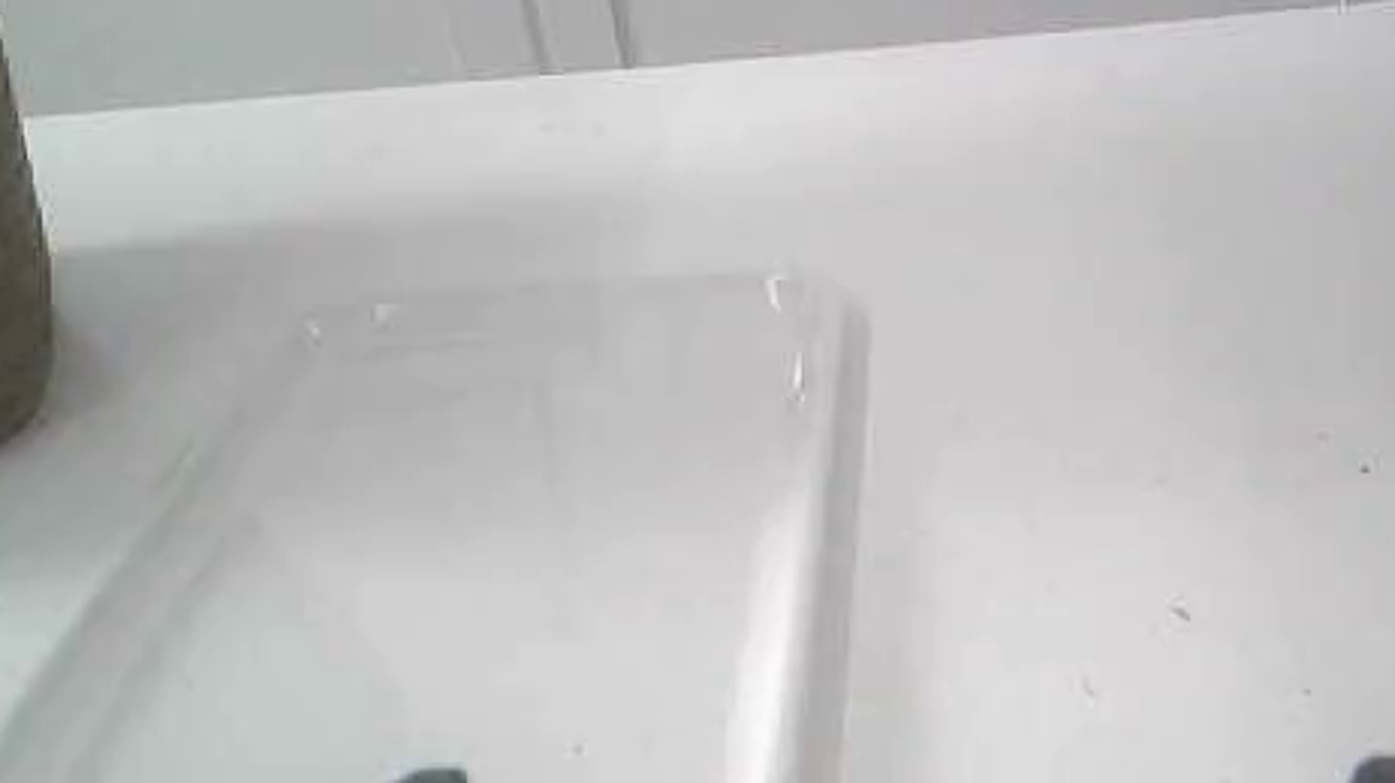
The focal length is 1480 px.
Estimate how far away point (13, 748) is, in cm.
35.4
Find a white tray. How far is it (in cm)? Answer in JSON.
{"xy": [483, 579], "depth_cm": 39.5}
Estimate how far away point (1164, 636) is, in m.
0.358
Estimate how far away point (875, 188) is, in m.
0.585
